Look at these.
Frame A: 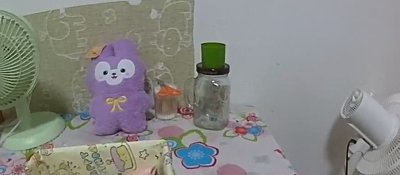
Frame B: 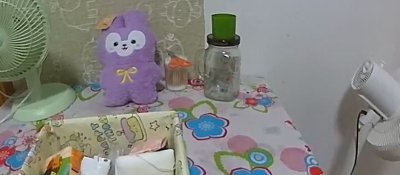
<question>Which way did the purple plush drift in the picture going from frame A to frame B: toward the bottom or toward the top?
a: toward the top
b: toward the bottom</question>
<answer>a</answer>
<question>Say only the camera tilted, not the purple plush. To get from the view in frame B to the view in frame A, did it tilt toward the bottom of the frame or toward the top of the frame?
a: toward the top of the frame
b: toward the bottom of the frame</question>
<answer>a</answer>
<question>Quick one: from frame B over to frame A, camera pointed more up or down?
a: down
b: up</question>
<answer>b</answer>
